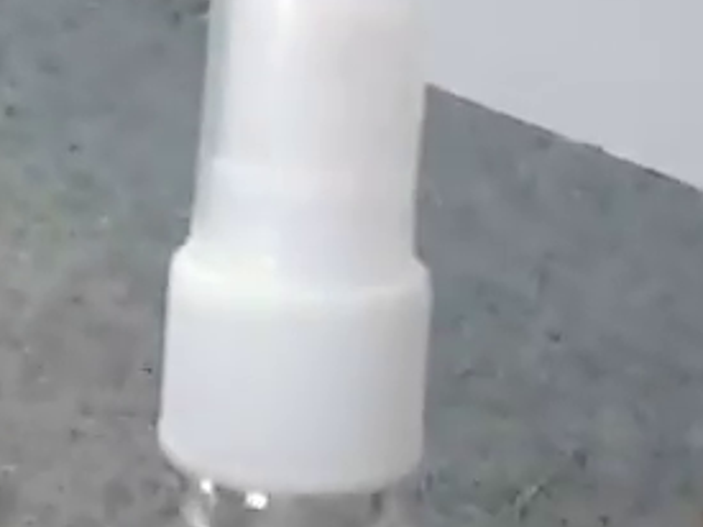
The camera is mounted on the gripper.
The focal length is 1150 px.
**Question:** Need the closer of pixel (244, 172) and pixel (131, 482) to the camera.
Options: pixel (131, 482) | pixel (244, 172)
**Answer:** pixel (244, 172)

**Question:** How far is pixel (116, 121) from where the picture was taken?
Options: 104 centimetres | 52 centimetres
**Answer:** 52 centimetres

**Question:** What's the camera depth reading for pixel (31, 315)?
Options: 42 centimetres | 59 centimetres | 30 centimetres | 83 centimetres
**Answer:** 42 centimetres

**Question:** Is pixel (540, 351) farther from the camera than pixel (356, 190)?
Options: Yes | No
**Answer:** Yes

